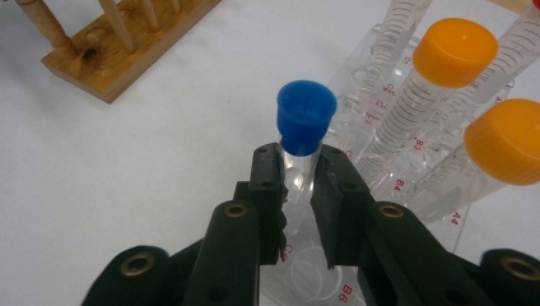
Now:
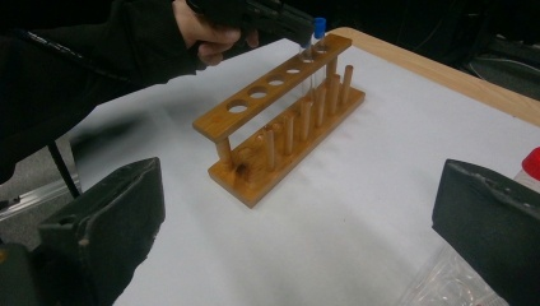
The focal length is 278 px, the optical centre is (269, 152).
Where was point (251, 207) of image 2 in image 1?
[109, 101]
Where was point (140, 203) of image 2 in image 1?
on the gripper
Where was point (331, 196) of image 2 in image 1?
[214, 77]
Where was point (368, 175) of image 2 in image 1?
[261, 48]
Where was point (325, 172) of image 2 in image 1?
[208, 51]
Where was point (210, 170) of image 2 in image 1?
[45, 60]
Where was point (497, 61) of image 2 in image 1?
out of view
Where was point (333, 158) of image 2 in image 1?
[218, 34]
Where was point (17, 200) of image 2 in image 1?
out of view
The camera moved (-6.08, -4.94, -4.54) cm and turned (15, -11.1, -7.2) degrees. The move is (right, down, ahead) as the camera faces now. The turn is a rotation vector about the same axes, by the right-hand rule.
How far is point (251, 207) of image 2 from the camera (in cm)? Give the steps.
Same point in image 1: (109, 101)
Lens distortion: small
Corrected for the turn = (109, 101) rotated by (-15, 11.1, 7.2) degrees = (179, 161)
Disparity in x = 179 - 251 = -72 px
Pixels from centre = 179 - 269 = -90 px
Depth = (focal length * move right - pixels from centre * move ahead) / disparity = (278 * (-6.08) - (-90) * (-4.54)) / (-72) = (-1690.24 - 408.6) / (-72) = -2098.84 / (-72) = 29.2 cm
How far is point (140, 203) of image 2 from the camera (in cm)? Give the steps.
Same point in image 1: it moves with the camera, so can't triangulate
Depth by eye ≈ 7.2 cm
